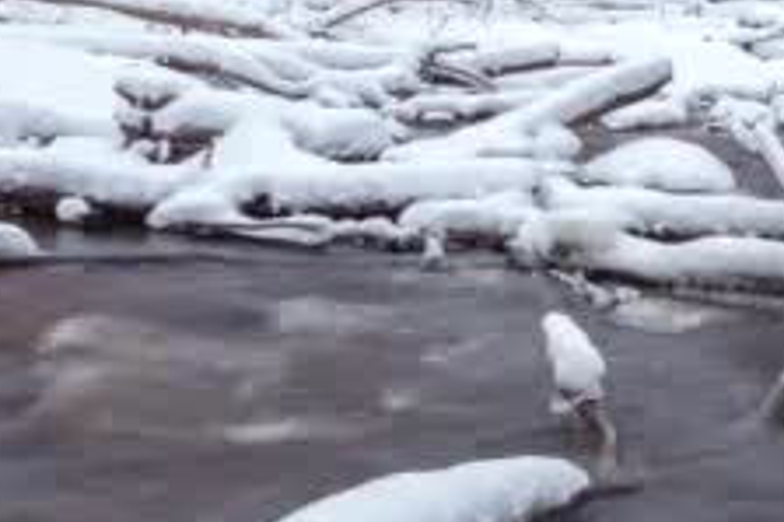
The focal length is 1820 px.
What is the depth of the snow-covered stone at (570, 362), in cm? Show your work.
Edges: (556, 310), (568, 413)
Physical size ≈ 21.9 cm
Size in pixels = sqrt((568 - 556)^2 + (413 - 310)^2) = 104 px
Distance from the camera = focal length * physical size / size in pixels = 1820 * 21.9 / 104 = 383.2 cm
